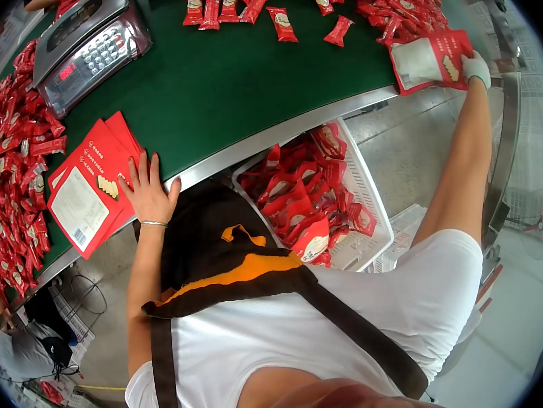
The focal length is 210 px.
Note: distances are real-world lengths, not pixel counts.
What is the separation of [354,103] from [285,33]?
250 mm

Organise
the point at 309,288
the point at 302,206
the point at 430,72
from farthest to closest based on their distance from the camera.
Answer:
the point at 302,206 → the point at 430,72 → the point at 309,288

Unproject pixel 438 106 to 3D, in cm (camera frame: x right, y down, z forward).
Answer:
(150.4, -86.7, 125.4)

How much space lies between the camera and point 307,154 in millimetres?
901

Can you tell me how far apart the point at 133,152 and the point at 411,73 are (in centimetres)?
73.6

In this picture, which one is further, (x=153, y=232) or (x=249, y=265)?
(x=153, y=232)

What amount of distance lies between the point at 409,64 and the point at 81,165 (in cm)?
89.7

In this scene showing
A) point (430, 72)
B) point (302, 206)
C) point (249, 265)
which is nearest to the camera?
point (249, 265)

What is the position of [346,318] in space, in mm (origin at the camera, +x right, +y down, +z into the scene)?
(73, 110, 170)

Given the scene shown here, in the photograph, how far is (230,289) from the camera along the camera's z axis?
231 millimetres

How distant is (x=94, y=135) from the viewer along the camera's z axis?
333 millimetres

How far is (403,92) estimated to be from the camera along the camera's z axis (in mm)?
469

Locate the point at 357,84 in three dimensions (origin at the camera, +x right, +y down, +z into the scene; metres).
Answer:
(0.261, -0.358, 0.514)

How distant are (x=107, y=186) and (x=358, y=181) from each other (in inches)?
35.98

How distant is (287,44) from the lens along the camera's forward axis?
403 millimetres

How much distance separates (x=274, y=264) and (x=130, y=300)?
11.67 inches

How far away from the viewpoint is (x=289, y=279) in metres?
0.230

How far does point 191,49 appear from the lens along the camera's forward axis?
0.359 m

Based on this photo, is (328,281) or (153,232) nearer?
(328,281)

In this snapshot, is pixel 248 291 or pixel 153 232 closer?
pixel 248 291

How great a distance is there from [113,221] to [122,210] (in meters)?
0.039

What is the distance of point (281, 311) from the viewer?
0.628ft

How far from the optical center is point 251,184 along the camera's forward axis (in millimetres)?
751
